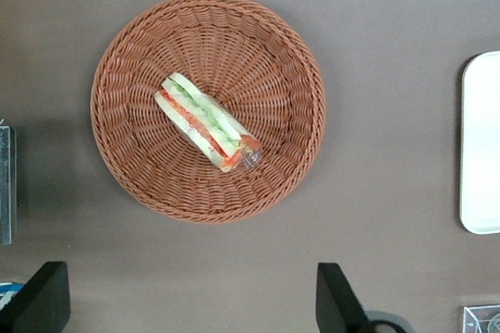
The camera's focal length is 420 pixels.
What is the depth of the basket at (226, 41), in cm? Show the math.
Actual span ≈ 29.1 cm
Edge pixels: (92, 108), (325, 108)
Span in pixels = 325 - 92 = 233 px
Depth = focal length * actual span / span in pixels = 420 * 29.1 / 233 = 52.5 cm
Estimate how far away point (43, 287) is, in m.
0.128
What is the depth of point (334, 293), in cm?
12.4
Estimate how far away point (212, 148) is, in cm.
47.2
